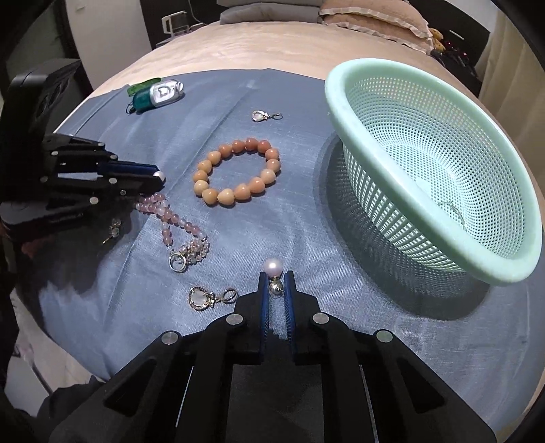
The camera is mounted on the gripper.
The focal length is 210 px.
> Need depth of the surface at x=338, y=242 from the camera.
5.1in
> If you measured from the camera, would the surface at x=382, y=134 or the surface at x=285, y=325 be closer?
The surface at x=285, y=325
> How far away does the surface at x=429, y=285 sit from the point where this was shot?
4.4in
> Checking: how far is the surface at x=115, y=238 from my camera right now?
5.2in
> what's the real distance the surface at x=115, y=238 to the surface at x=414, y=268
8.9in
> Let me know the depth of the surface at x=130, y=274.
4.7in
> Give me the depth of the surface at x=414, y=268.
4.8in
